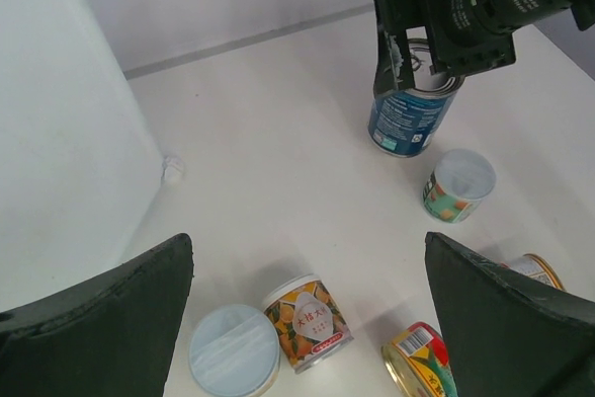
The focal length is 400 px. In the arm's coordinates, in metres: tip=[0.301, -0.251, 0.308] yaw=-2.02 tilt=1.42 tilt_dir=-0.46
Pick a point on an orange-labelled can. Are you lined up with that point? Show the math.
Orange-labelled can: pixel (309, 321)
Going straight down, the gripper lands at: (294, 353)
Offset right in the picture ≈ 0.012 m
Offset up in the picture ≈ 0.025 m
Picture right, in the arm's axes = (cos(yaw), sin(yaw)) = (cos(-2.02), sin(-2.02)) = (-0.434, -0.901)
Picture up, in the arm's axes = (-sin(yaw), cos(yaw)) = (0.901, -0.434)
Move = offset right × picture right + offset up × picture up = 0.012 × (-0.434, -0.901) + 0.025 × (0.901, -0.434) = (0.017, -0.022) m
Goal = tip + move = (0.301, -0.251) + (0.017, -0.022) = (0.318, -0.273) m
Distance to move = √(0.017² + (-0.022)²) = 0.028 m
Lined up (within 0.02 m)? 0.028 ≥ 0.02, so no
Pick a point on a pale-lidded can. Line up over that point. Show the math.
Pale-lidded can: pixel (232, 351)
Going straight down, the gripper lands at: (294, 353)
Offset right in the picture ≈ -0.052 m
Offset up in the picture ≈ -0.004 m
Picture right, in the arm's axes = (cos(yaw), sin(yaw)) = (cos(-2.02), sin(-2.02)) = (-0.434, -0.901)
Picture up, in the arm's axes = (-sin(yaw), cos(yaw)) = (0.901, -0.434)
Move = offset right × picture right + offset up × picture up = -0.052 × (-0.434, -0.901) + (-0.004) × (0.901, -0.434) = (0.019, 0.049) m
Goal = tip + move = (0.301, -0.251) + (0.019, 0.049) = (0.320, -0.202) m
Distance to move = √(0.019² + 0.049²) = 0.053 m
Lined up before moving (within 0.02 m)? 0.053 ≥ 0.02, so no
